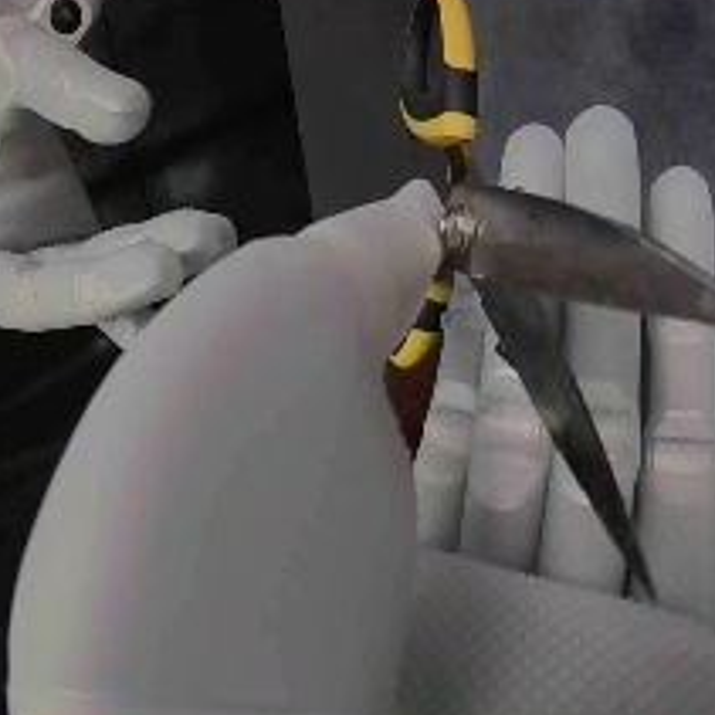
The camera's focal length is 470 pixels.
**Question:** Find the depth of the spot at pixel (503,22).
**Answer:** Its depth is about 22.0 cm.

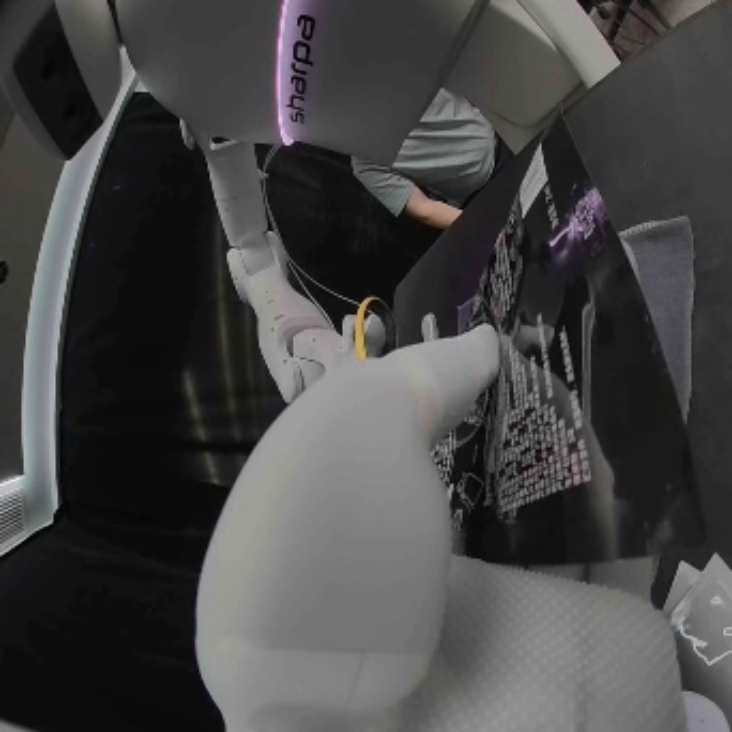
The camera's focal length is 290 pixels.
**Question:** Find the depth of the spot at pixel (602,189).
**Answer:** Its depth is about 19.3 cm.

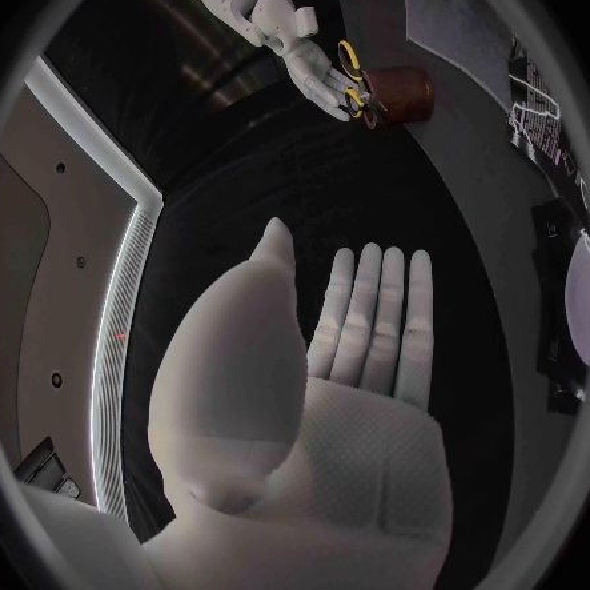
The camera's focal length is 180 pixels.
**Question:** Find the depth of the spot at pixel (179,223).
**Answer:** Its depth is about 111.9 cm.

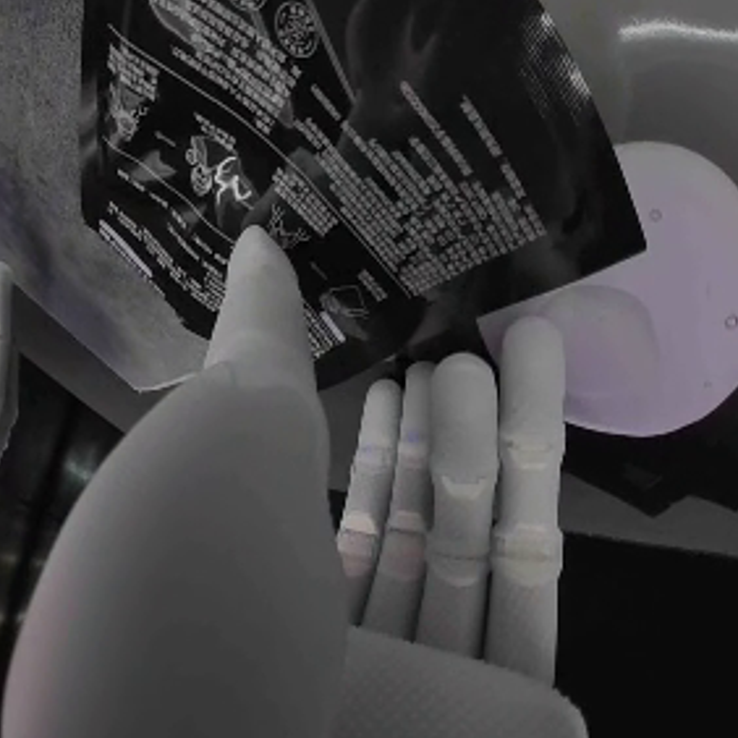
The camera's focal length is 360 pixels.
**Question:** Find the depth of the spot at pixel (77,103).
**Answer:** Its depth is about 8.7 cm.

